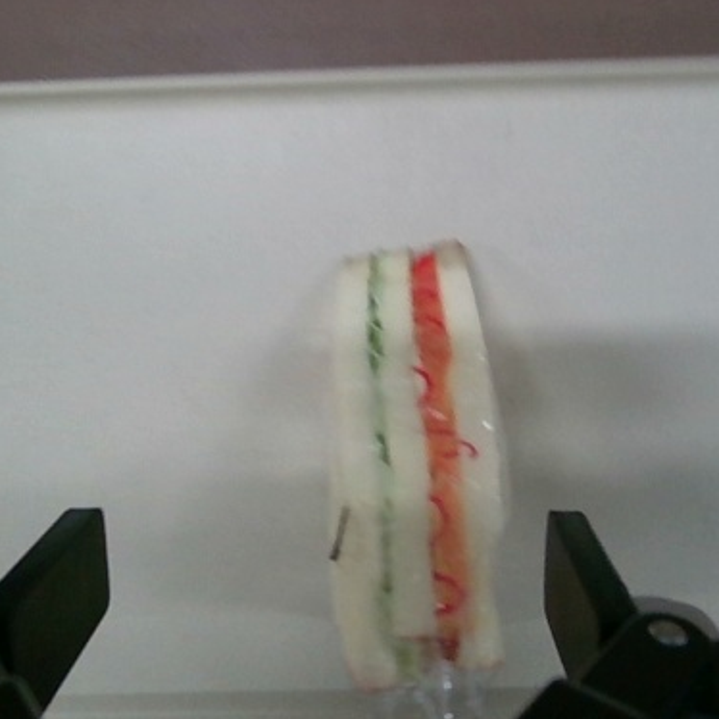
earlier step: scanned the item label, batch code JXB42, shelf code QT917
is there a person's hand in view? no, there isn't
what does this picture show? a plastic-wrapped sandwich with green and orange-red fillings sits on a plain white surface, with the dark gripper fingers on either side.
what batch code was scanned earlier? JXB42
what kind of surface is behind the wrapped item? a plain white surface
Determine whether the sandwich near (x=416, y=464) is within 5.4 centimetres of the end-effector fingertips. Nope.
